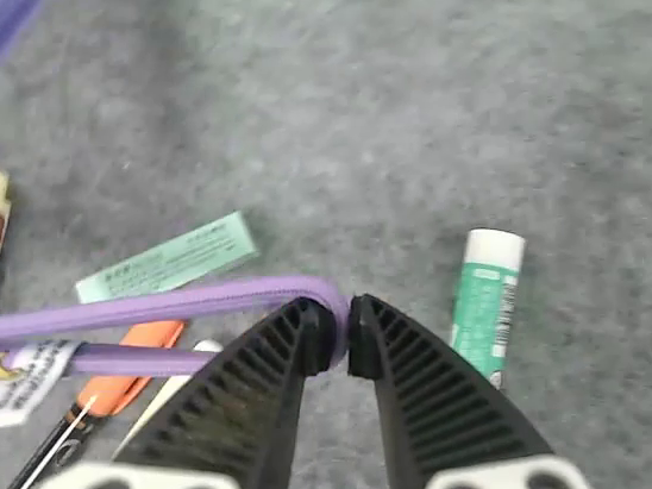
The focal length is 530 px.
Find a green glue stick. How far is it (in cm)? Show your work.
Pixel: (486, 303)
Edges: (453, 300), (513, 311)
Apparent span = sqrt((513 - 453)^2 + (311 - 300)^2) = 61 px
Real span ≈ 2.1 cm
Distance from the camera = focal length * real span / apparent span = 530 * 2.1 / 61 = 18.2 cm
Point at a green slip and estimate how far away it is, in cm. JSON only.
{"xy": [167, 258], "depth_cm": 18.4}
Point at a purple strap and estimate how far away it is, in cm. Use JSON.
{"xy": [174, 299], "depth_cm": 13.0}
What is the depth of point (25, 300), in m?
0.194
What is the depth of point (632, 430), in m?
0.199
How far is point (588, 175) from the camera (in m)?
0.217
